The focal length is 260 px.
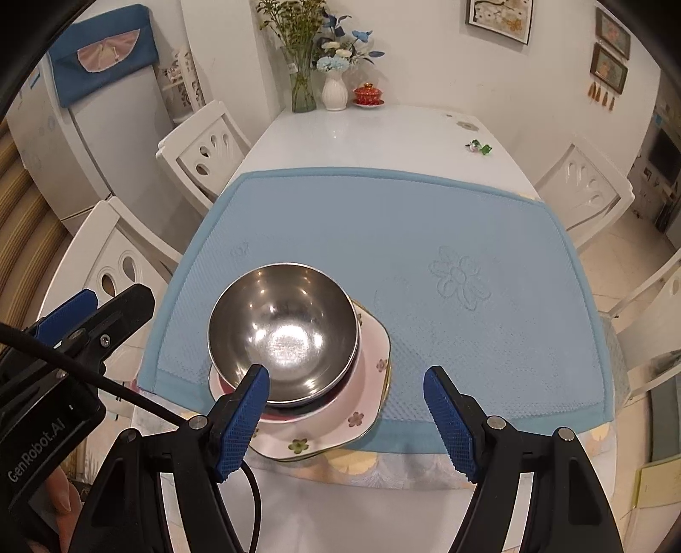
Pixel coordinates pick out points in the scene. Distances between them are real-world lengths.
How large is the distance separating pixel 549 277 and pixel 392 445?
350 millimetres

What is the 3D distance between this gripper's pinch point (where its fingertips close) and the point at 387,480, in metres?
0.17

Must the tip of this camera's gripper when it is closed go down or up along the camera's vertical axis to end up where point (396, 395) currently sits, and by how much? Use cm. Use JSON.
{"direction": "down", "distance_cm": 6.2}

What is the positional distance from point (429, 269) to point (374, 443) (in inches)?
9.04

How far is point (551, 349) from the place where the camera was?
267 mm

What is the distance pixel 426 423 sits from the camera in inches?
9.30

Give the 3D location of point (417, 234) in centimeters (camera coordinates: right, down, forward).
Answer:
(11.2, -9.8, 37.6)

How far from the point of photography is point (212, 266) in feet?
1.19

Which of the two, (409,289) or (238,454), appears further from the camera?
(409,289)

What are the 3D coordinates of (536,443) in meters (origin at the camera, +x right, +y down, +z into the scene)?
(0.066, 0.049, 0.062)

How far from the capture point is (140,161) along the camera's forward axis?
0.67m

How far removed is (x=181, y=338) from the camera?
0.30m

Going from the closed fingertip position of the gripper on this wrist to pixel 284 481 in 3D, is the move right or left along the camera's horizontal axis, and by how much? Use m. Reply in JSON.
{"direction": "left", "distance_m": 0.059}

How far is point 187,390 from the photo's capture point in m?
0.26

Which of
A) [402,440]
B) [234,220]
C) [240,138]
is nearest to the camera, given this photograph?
[402,440]

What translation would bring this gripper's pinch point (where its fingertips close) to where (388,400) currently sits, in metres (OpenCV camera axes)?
(0.045, 0.067, 0.124)

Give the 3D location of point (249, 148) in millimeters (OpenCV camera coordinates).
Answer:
(-297, -479, 691)

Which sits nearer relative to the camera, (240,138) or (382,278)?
(382,278)

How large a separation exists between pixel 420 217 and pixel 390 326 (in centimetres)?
20.3

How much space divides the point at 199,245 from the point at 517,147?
1264 mm

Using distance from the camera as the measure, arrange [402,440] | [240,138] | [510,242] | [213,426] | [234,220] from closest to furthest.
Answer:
1. [213,426]
2. [402,440]
3. [510,242]
4. [234,220]
5. [240,138]

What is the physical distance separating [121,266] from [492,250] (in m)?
0.60

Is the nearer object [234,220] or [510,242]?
[510,242]

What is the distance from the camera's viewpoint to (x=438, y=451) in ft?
0.72

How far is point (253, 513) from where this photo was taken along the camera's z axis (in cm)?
18.9

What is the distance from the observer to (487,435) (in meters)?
0.07

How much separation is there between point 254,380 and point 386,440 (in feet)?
0.60
